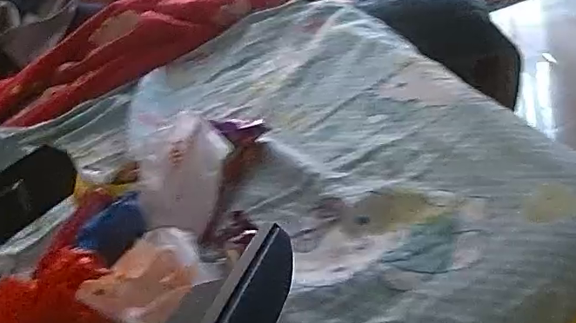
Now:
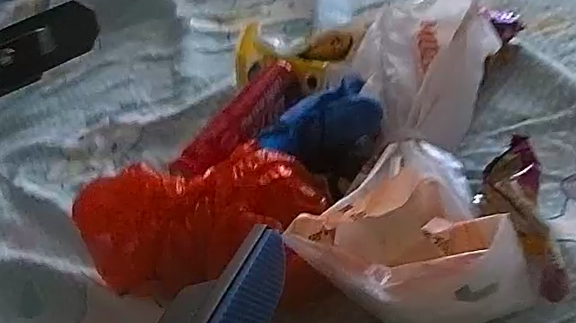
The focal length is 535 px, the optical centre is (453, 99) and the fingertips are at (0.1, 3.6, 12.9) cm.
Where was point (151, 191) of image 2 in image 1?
[18, 292]
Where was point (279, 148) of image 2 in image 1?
[87, 246]
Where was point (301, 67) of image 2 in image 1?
[114, 190]
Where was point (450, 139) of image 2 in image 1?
[194, 223]
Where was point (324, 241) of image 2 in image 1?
[104, 296]
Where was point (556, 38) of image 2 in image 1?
[299, 130]
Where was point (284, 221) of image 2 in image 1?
[78, 287]
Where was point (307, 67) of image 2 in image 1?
[118, 189]
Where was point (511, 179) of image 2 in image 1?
[230, 242]
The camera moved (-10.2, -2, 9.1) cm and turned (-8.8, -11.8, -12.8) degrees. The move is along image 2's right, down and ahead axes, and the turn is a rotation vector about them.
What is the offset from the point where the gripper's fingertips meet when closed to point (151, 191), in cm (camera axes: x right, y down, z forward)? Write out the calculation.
Match in image 1: (18, 292)
Lens distortion: too large to triangulate
Estimated depth ≈ 21.7 cm
Right of the camera ≈ -14.0 cm
Down from the camera ≈ 4.3 cm
Offset = (right, down, depth) − fingertips = (-14.0, 4.3, 21.7) − (0.1, 3.6, 12.9) = (-14.1, 0.7, 8.8) cm
Would the fingertips close on that exact spot? no
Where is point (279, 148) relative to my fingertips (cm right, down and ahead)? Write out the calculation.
Match in image 1: (87, 246)
Lens distortion: too large to triangulate
Estimated depth ≈ 22.9 cm
Right of the camera ≈ -7.7 cm
Down from the camera ≈ 2.1 cm
Offset = (right, down, depth) − fingertips = (-7.7, 2.1, 22.9) − (0.1, 3.6, 12.9) = (-7.8, -1.5, 10.0) cm
Would the fingertips close on that exact spot? no
